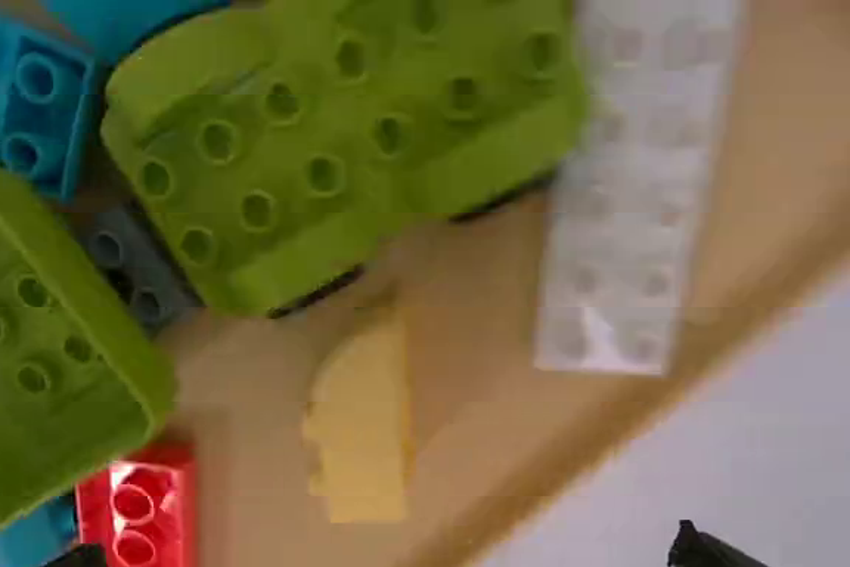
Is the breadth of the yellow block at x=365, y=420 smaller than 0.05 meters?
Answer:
yes
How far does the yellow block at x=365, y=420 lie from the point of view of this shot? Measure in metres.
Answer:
0.136
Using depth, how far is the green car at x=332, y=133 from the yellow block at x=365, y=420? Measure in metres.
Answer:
0.064
